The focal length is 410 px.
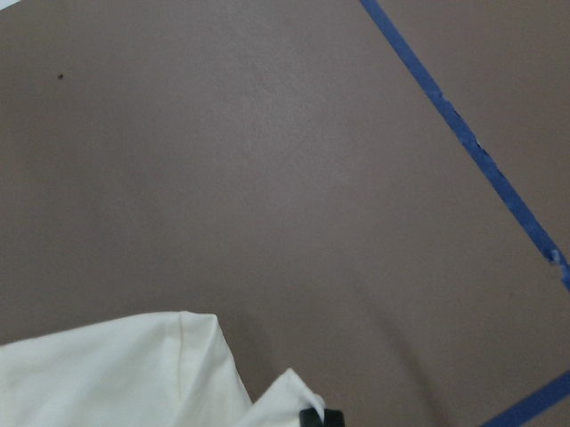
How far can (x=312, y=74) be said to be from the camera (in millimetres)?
281

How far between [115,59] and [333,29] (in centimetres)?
15.6

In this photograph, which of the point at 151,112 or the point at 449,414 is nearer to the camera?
the point at 449,414

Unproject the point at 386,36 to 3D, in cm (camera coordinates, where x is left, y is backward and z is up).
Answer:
(-6.9, -28.5, 12.1)

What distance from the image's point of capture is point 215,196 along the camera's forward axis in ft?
0.862

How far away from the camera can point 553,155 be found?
25.6 centimetres

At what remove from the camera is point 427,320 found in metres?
0.236

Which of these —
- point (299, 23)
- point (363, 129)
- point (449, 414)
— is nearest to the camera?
point (449, 414)

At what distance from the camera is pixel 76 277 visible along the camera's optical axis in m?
0.255

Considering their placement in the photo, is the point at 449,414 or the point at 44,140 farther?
the point at 44,140

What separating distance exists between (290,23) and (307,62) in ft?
0.113

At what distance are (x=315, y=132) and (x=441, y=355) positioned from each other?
15.4 centimetres

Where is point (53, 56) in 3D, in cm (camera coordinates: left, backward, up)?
(16.8, -29.7, 11.3)

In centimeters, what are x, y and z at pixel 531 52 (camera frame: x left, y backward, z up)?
(-16.4, -27.5, 10.7)

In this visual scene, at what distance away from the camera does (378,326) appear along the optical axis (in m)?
0.237

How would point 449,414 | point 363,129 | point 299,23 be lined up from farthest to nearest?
point 299,23, point 363,129, point 449,414

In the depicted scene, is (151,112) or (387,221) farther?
(151,112)

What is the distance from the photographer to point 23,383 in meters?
0.239

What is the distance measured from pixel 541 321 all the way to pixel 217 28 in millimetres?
281

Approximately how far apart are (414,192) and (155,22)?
22.0 cm

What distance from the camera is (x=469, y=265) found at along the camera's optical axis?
0.242 m

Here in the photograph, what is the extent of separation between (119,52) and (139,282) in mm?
166

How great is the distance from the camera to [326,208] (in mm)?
256
